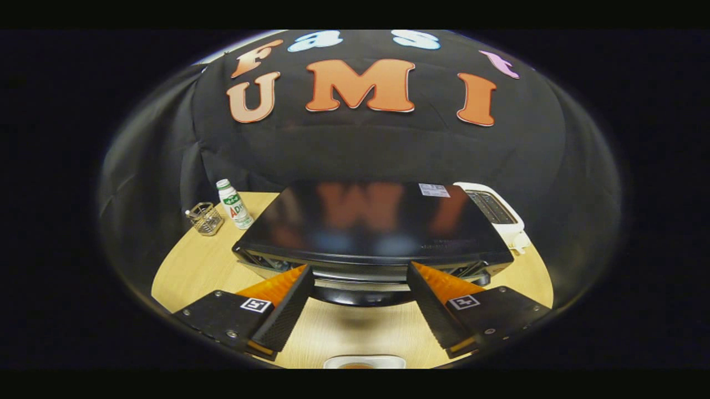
Check whether point (324, 206) lies at a greater depth than point (506, 173). Reply YES or NO.
NO.

Check whether the white plastic bottle near (234, 204) lies at a greater depth than the white slot toaster near (499, 210). Reply YES or NO.
YES.

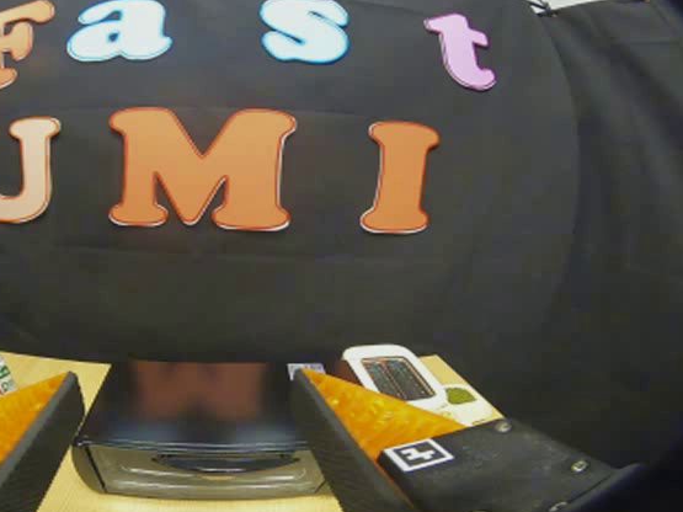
Check whether the dark screen near (398, 378) lies at a greater depth than the toaster oven near (196, 446). Reply YES or NO.
YES.

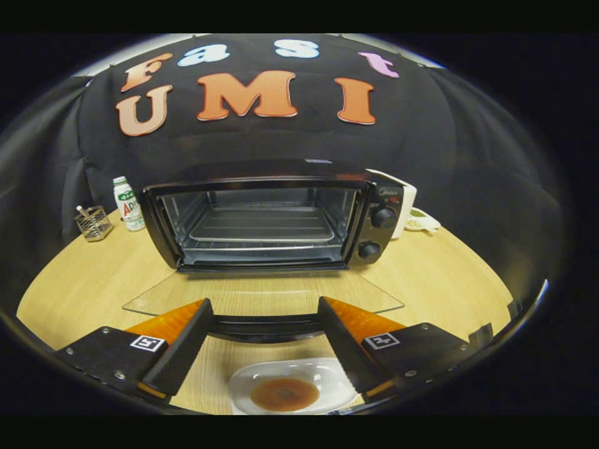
Check whether the toaster oven near (266, 215) lies at a greater depth than the small dish near (423, 219). Reply YES or NO.
NO.

